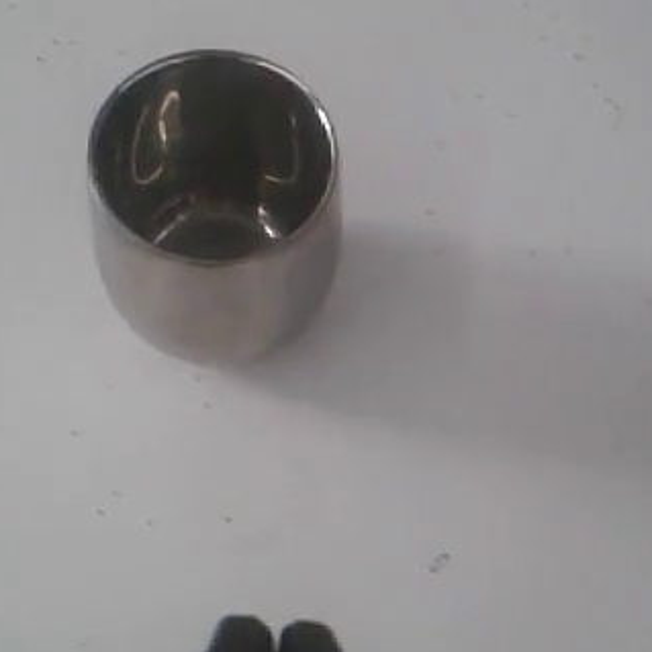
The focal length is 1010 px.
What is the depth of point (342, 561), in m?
0.317
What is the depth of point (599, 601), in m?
0.314
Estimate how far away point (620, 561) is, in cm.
31.8
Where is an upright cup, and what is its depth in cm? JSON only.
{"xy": [213, 203], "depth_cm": 34.5}
